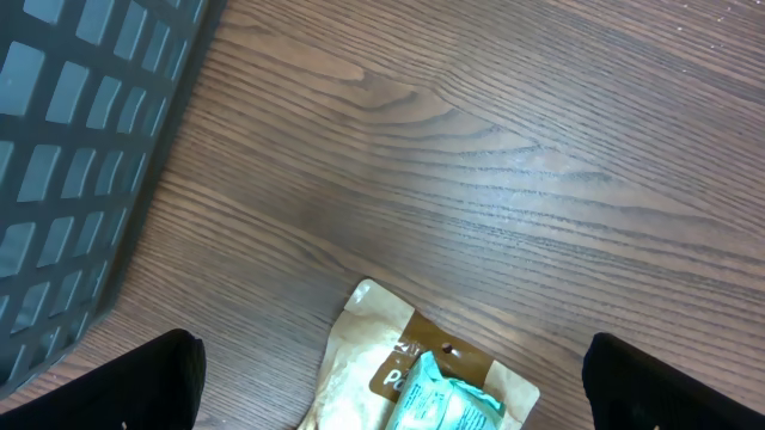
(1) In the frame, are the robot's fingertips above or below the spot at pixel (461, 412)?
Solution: Above.
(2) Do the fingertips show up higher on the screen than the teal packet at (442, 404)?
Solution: Yes.
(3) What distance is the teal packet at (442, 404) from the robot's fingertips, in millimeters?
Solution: Approximately 180 mm.
